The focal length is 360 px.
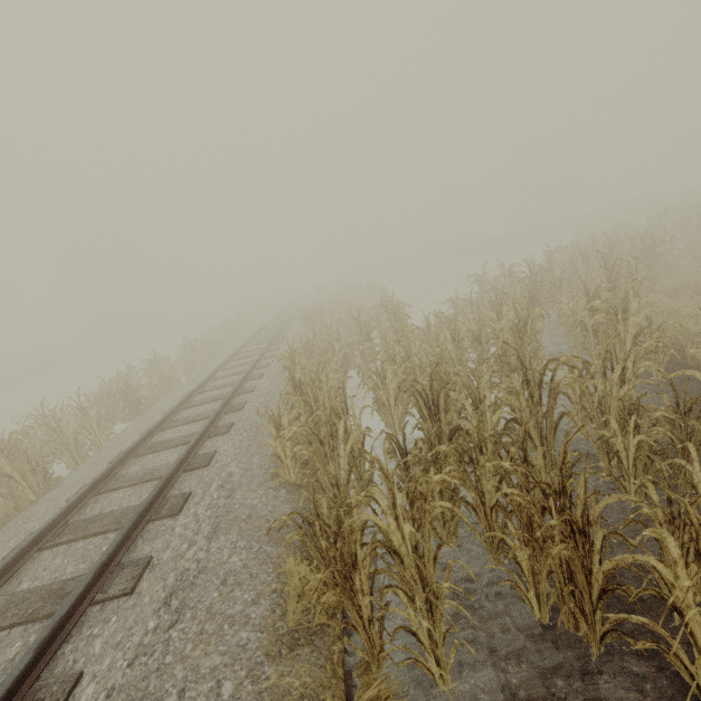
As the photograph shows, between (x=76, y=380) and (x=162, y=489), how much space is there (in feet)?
105

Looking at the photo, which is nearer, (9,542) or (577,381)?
(577,381)

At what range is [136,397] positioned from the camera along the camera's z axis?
38.4 ft

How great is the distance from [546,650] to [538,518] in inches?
46.5

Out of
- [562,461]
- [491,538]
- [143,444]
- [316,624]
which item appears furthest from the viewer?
[143,444]

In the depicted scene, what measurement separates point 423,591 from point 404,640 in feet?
1.82

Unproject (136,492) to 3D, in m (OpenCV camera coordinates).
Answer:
(-3.50, 2.33, 5.87)

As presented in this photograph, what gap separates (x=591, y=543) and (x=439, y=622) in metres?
1.30

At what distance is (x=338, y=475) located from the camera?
14.5 feet

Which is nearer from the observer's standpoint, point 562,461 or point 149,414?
point 562,461

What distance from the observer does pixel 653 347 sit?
20.5 ft

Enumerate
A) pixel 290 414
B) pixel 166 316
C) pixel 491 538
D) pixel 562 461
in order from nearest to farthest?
pixel 562 461 < pixel 491 538 < pixel 290 414 < pixel 166 316

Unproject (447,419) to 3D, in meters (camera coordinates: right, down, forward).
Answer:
(1.26, 0.90, 4.63)

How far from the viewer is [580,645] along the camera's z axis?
2.93 m

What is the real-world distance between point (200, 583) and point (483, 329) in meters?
7.99

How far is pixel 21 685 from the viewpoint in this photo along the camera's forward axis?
296cm

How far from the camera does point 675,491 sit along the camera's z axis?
4108 millimetres

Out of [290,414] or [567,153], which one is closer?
[290,414]

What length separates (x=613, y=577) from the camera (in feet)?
11.1

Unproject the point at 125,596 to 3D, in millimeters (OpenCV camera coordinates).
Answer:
(-2343, 2565, 3738)

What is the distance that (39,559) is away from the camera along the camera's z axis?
15.6ft
